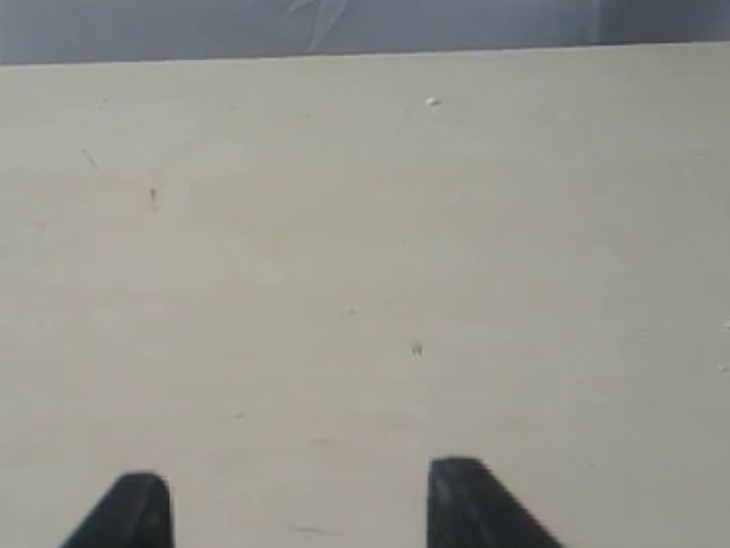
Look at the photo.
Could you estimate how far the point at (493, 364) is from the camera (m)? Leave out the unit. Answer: 0.395
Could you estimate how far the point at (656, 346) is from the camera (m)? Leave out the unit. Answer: 0.406
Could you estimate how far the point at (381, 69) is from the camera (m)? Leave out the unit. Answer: 0.618
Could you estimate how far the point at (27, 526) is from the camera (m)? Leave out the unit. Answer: 0.326
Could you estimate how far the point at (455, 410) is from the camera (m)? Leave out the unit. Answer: 0.375
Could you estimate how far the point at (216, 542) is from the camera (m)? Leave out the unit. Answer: 0.322
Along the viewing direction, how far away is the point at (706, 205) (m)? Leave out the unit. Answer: 0.493
